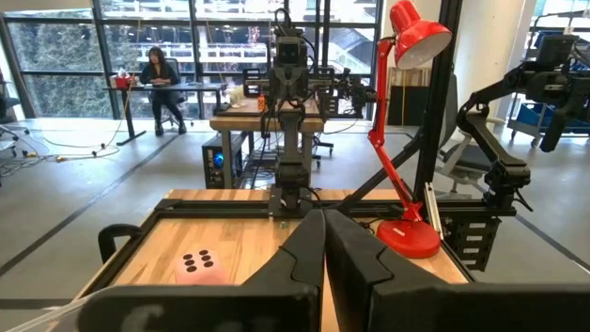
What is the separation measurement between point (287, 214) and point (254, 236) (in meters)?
0.12

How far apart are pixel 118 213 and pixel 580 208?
3.91 metres

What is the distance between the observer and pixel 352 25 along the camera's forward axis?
14.679 feet

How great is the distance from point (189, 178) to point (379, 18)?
11.482 ft

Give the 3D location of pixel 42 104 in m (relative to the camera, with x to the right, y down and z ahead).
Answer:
(-3.870, -0.936, 4.677)

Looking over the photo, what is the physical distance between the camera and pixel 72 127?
15.105 feet

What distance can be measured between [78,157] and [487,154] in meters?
4.26

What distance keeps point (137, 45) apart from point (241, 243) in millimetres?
4772

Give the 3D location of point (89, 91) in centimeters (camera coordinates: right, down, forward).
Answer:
(-312.5, -112.9, 464.1)

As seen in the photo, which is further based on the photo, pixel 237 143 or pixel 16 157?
pixel 16 157

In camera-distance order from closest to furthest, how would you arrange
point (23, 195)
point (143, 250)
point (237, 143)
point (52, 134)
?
1. point (143, 250)
2. point (237, 143)
3. point (23, 195)
4. point (52, 134)

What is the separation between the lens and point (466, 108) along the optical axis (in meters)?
0.91

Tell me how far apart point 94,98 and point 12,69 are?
1139 mm

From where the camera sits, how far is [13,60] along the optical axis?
4.46m

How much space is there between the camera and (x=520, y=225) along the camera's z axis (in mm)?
2312

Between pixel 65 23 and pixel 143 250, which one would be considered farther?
pixel 65 23

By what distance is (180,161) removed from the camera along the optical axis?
11.830ft

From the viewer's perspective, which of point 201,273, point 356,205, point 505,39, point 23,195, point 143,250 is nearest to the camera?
point 201,273

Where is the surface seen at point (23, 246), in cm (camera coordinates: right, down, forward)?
(-189.9, 56.5, 212.1)

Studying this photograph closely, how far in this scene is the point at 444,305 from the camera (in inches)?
1.42

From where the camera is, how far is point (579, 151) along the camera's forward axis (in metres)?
3.94

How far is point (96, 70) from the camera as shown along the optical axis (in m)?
4.56
